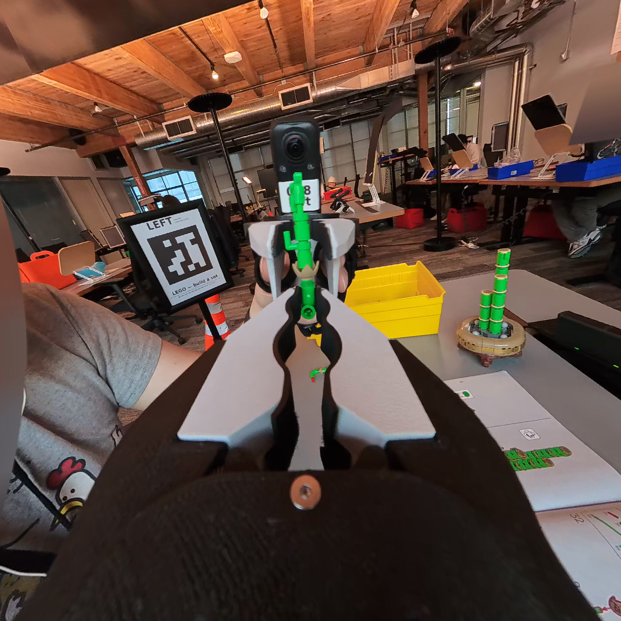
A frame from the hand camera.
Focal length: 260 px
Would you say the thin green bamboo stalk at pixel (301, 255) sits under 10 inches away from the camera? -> Yes.
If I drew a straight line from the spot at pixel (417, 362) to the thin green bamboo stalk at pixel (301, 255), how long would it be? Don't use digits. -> Three inches.
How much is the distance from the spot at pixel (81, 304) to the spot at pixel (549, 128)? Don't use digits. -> One hundred nine inches.
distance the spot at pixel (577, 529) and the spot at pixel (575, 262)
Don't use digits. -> One hundred eleven inches.
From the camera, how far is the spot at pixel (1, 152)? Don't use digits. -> One hundred eighty-seven inches.
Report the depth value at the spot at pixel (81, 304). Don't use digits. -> Fourteen inches.
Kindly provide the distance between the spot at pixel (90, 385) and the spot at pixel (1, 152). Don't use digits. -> Two hundred ninety-eight inches.
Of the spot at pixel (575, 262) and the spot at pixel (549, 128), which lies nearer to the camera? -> The spot at pixel (549, 128).
